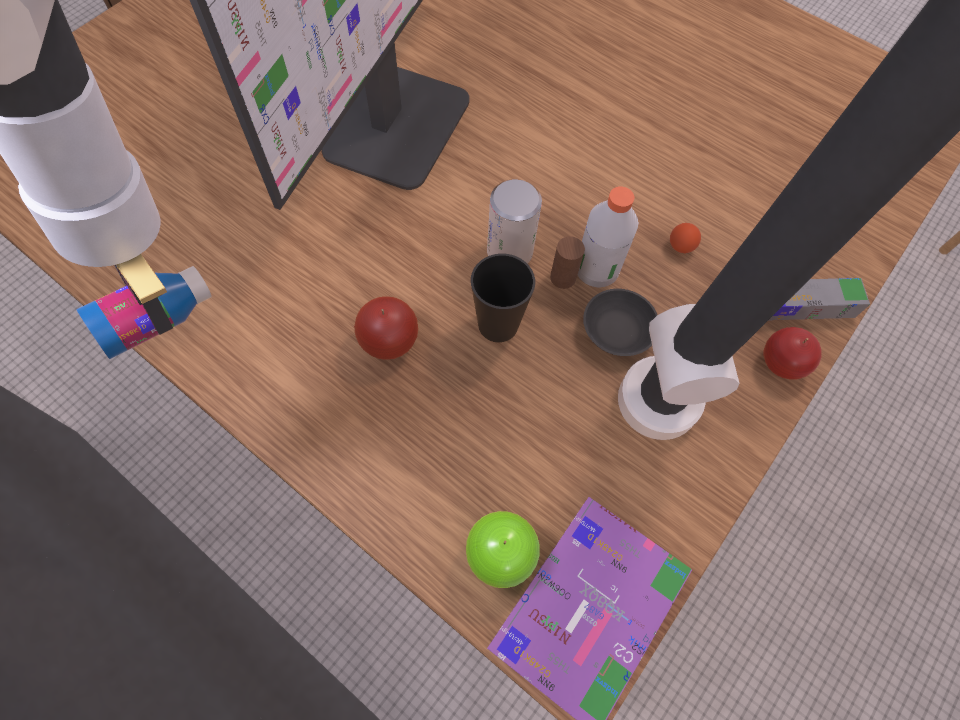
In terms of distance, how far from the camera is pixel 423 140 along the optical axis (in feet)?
3.345

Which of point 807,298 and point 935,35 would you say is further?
point 807,298

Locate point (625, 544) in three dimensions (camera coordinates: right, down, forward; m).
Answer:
(0.168, 0.212, 0.760)

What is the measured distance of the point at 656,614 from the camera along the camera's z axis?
73.0cm

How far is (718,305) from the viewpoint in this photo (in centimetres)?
60.4

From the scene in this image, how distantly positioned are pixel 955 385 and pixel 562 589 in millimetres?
1674

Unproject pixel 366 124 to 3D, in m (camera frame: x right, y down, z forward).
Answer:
(-0.177, -0.367, 1.030)

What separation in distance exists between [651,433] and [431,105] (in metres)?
0.619

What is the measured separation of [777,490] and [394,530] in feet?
4.204

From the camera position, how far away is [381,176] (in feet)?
3.242

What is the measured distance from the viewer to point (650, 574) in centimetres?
74.7

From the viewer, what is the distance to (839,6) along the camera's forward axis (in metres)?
2.502

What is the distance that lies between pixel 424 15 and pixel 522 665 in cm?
103.8

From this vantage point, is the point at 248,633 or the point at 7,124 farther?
the point at 248,633

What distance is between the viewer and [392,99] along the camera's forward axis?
99.9 cm

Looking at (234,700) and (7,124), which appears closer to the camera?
(7,124)

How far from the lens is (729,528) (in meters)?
0.791

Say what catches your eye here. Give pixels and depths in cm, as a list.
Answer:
- cup (501, 290): 87.3 cm
- bottle (608, 238): 82.7 cm
